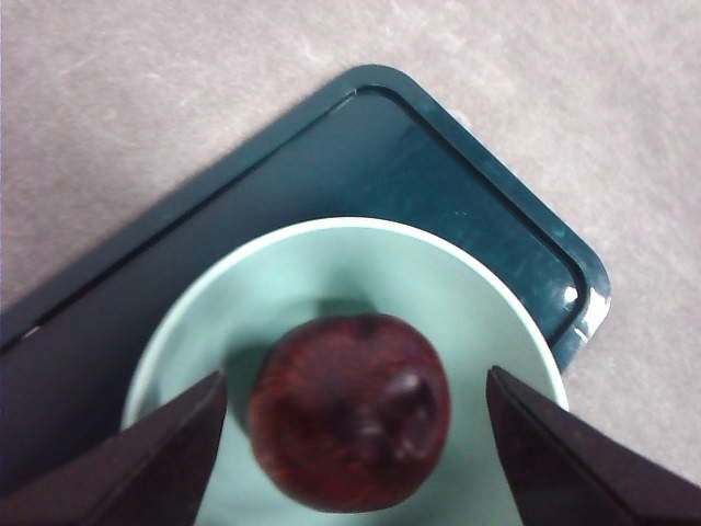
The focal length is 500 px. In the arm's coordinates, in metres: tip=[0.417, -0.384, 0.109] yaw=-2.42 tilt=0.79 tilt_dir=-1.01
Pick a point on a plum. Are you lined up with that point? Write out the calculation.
Plum: at (352, 411)
Where the gripper would land if lowered straight down: (355, 391)
Offset right in the image ≈ 0.000 m
Offset up in the image ≈ -0.005 m
Image right, in the arm's axes = (cos(yaw), sin(yaw)) = (cos(-2.42), sin(-2.42)) = (-0.751, -0.661)
Image up, in the arm's axes = (-sin(yaw), cos(yaw)) = (0.661, -0.751)
Move = offset right × image right + offset up × image up = 0.000 × (-0.751, -0.661) + (-0.005) × (0.661, -0.751) = (-0.003, 0.004) m
Goal = tip + move = (0.417, -0.384) + (-0.003, 0.004) = (0.414, -0.380) m
Distance to move = √((-0.003)² + 0.004²) = 0.005 m
Lined up (within 0.02 m)? 0.005 < 0.02, so yes
